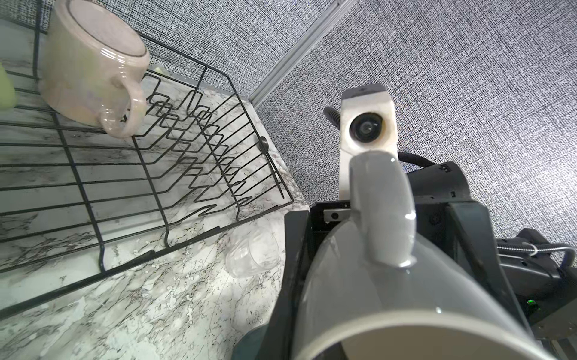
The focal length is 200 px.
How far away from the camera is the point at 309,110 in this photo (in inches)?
29.14

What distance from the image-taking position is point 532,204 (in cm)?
52.1

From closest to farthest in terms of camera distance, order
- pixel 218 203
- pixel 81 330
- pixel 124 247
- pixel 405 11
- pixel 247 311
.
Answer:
pixel 81 330, pixel 124 247, pixel 247 311, pixel 218 203, pixel 405 11

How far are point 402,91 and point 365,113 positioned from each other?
0.601 m

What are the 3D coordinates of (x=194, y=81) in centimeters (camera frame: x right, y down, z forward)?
(-27.2, -26.1, 54.6)

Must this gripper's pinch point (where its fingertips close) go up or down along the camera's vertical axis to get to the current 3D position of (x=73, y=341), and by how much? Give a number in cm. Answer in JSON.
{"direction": "down", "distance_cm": 9.4}

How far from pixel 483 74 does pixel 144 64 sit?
2.458ft

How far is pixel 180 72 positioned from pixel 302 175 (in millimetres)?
483

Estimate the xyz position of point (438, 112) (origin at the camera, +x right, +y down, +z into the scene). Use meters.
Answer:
(0.413, -0.191, 0.580)

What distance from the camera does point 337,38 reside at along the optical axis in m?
0.666

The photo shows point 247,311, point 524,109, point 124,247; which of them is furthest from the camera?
point 524,109

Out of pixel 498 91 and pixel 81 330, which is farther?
pixel 498 91

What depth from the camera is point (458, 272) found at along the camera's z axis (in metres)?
0.060

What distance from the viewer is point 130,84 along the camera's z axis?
24.0cm

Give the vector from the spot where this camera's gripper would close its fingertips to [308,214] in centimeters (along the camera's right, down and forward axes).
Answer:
(1.0, -2.8, 5.9)

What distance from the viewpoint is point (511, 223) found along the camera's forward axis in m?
0.545

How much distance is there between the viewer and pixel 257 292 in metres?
0.387

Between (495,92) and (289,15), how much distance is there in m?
0.597

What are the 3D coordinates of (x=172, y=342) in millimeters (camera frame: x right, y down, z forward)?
(-155, 188, 255)

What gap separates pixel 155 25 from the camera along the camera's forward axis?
42.8 centimetres

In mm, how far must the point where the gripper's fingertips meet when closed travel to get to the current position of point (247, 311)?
315

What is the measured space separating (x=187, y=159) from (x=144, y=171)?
0.286ft

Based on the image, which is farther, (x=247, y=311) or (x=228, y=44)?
(x=228, y=44)

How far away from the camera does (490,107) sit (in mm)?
531

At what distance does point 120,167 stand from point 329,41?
0.682 m

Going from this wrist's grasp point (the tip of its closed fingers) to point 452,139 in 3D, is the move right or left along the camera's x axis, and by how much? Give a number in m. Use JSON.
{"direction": "right", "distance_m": 0.449}

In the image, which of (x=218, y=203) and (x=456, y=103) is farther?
(x=456, y=103)
